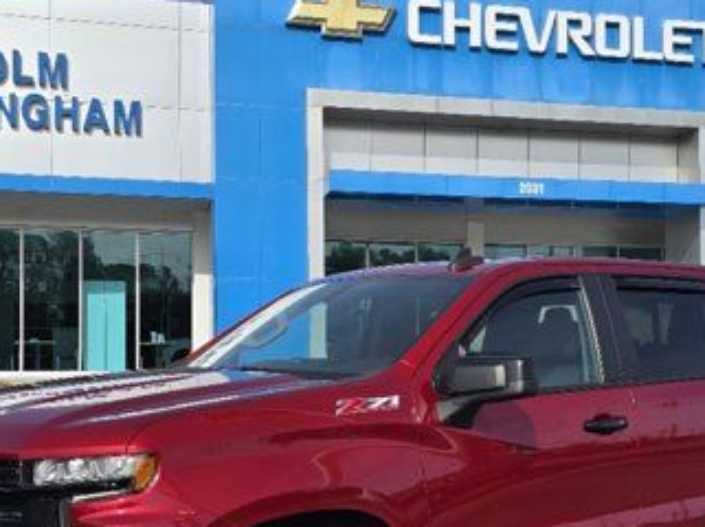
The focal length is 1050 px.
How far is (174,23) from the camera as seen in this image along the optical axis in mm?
21539

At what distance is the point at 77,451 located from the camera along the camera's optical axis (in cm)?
320

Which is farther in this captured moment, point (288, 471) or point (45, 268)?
point (45, 268)

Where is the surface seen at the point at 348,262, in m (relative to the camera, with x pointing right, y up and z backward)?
(-0.09, 0.01, -24.18)

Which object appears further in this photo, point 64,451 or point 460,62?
point 460,62

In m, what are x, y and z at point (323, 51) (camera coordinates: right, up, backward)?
(-0.55, 4.25, -21.87)

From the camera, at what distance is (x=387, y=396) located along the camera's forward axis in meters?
3.76

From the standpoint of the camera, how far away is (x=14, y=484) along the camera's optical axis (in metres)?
3.26

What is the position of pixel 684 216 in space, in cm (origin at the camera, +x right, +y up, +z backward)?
(754, 107, -2379)

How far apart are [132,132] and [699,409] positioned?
58.1 feet

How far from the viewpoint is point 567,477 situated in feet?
13.6

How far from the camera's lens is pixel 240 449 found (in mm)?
3377

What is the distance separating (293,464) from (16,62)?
743 inches

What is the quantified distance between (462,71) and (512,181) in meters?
2.53

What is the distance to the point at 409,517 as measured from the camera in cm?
370

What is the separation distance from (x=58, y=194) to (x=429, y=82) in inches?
307

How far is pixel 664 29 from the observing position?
23.3 meters

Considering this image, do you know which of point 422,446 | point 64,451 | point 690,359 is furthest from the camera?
point 690,359

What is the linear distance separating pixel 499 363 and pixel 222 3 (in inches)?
741

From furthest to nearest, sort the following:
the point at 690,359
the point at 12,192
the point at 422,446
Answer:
the point at 12,192 > the point at 690,359 > the point at 422,446

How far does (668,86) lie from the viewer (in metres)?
23.3

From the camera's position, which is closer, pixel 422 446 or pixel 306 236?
pixel 422 446

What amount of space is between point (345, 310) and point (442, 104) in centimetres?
1792
